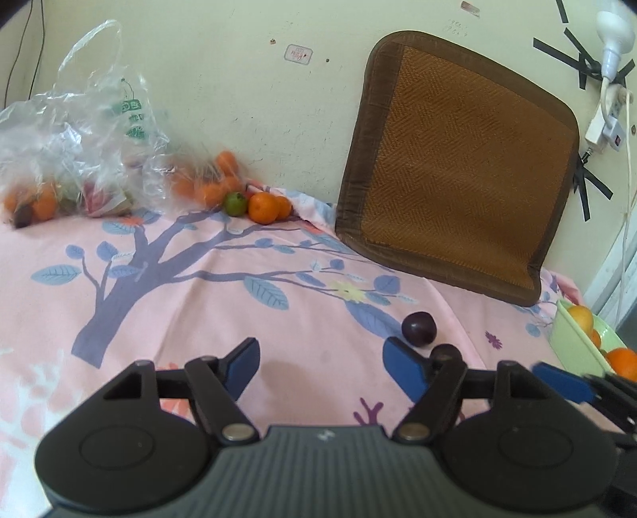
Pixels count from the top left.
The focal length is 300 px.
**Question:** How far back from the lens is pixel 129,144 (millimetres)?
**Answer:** 262mm

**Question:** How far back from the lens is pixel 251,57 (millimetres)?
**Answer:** 309mm

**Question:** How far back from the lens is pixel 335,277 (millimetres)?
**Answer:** 285mm

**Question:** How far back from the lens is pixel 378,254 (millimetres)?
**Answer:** 359mm

